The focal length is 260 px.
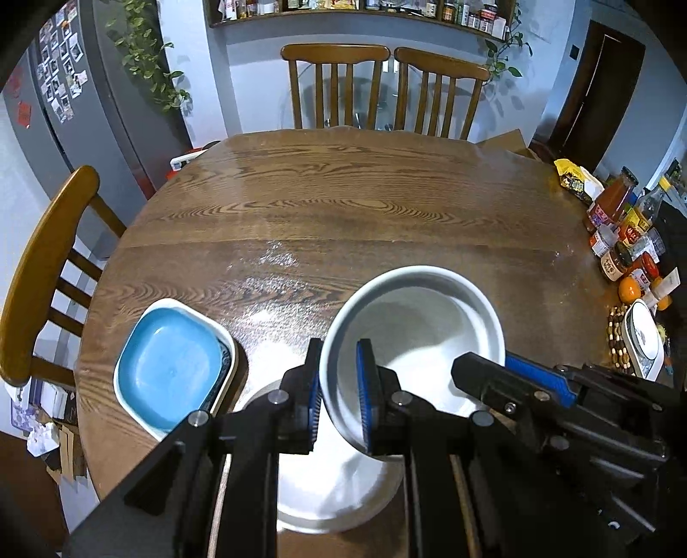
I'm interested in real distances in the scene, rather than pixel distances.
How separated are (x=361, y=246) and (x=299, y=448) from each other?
0.955 ft

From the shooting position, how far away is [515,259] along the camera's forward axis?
1.113 feet

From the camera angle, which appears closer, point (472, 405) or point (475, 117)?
point (472, 405)

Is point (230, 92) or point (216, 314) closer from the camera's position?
point (216, 314)

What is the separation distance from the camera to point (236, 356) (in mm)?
235

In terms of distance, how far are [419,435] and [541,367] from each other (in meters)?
0.078

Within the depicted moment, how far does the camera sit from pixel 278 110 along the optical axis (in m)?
1.157

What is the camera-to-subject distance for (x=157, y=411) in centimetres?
20.3

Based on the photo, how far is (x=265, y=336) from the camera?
0.273m

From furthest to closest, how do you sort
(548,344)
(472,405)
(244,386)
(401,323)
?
(548,344) > (244,386) > (401,323) > (472,405)

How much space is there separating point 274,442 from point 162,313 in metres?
0.264

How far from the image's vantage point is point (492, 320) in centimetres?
10.6

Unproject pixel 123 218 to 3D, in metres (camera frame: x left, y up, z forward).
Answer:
(1.124, 0.312, 0.956)

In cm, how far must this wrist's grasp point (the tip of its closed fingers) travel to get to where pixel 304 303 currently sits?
17.1

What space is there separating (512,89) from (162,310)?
168.2cm

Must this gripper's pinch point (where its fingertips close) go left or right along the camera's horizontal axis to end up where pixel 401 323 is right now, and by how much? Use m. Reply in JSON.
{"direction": "right", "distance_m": 0.028}

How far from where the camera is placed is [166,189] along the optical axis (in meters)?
0.413

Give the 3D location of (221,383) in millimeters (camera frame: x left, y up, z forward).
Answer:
(119, -99, 219)

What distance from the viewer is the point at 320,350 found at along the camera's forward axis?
0.109 metres

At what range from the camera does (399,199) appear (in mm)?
392

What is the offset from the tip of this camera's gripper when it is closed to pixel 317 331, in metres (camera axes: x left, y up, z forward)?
(0.029, -0.020, 0.148)

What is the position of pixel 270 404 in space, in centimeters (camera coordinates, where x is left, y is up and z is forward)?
(2.3, -3.9, 7.3)

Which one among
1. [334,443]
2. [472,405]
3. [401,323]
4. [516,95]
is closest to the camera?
[472,405]

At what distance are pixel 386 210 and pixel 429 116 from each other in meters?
0.995

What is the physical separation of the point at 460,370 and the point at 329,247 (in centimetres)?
25.5

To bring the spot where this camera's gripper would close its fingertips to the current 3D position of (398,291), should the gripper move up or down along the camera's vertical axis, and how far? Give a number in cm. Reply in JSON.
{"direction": "up", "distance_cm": 3.0}

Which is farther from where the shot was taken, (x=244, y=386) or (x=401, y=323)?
(x=244, y=386)
